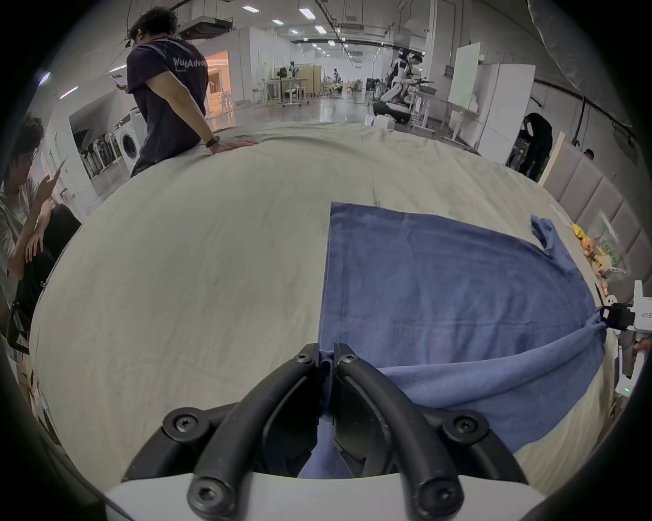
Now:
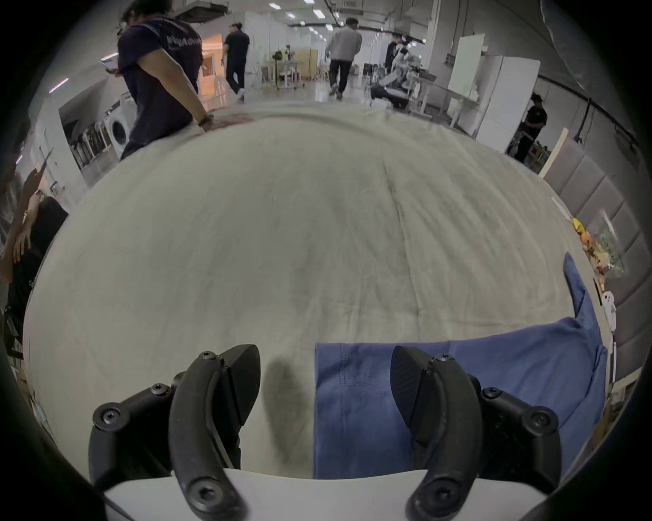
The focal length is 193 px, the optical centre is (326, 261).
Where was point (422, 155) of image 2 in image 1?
[413, 174]
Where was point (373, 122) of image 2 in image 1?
[368, 142]
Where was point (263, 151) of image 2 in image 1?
[264, 174]
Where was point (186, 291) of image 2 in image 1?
[195, 299]
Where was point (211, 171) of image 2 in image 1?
[217, 193]
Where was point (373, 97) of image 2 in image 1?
[375, 113]
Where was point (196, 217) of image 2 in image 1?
[204, 236]
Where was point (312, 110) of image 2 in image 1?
[312, 131]
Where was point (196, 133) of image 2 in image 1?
[204, 154]
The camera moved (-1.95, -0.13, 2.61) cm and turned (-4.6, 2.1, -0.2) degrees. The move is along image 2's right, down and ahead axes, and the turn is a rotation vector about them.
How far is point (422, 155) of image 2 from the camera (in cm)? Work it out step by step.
Same point in image 1: (413, 174)
Lens distortion: too large to triangulate
Estimated depth ≈ 30.3 cm
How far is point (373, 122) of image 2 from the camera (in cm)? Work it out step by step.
Same point in image 1: (368, 142)
Lens distortion: too large to triangulate
Estimated depth ≈ 39.9 cm
